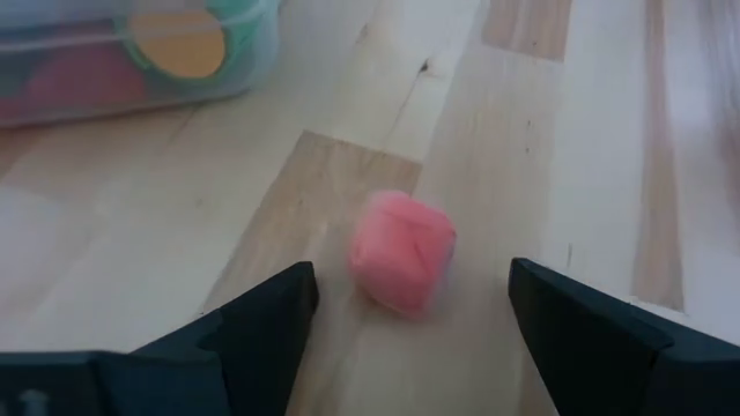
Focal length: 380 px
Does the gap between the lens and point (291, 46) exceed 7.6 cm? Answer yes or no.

Yes

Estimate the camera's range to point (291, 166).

12.9 cm

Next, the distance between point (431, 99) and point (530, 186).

5.0 cm

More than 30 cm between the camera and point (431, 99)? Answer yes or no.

No

